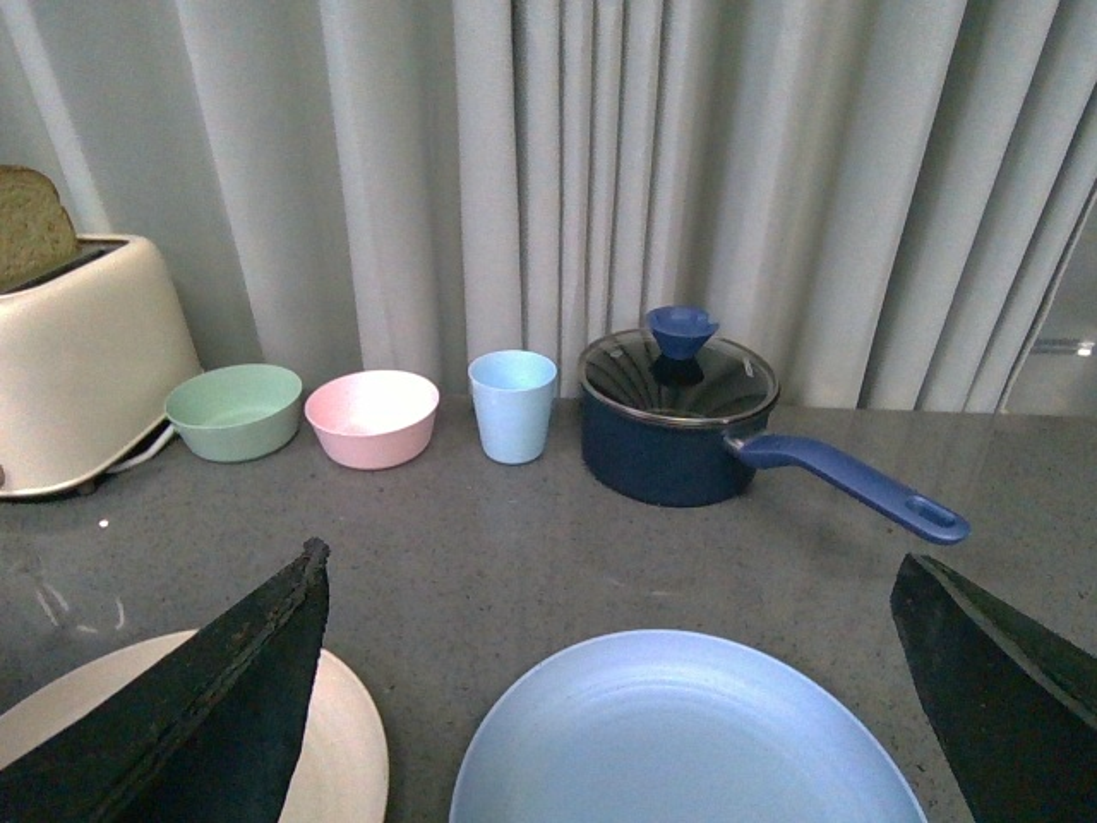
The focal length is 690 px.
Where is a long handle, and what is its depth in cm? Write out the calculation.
Pixel: (847, 487)
Endpoints: (746, 437), (969, 530)
Span in pixels = √((969 − 746)² + (530 − 437)²) = 242 px
True span ≈ 16.0 cm
Depth = focal length × true span ÷ span in pixels = 690 × 16.0 ÷ 242 = 45.6 cm
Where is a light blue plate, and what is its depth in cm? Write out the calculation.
Pixel: (684, 739)
Endpoints: (480, 726), (864, 726)
Span in pixels = 864 − 480 = 384 px
True span ≈ 20.1 cm
Depth = focal length × true span ÷ span in pixels = 690 × 20.1 ÷ 384 = 36.1 cm
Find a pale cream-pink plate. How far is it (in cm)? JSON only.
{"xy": [352, 753], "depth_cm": 33.8}
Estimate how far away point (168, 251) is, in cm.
66.1
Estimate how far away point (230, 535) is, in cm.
51.4
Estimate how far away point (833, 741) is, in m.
0.36
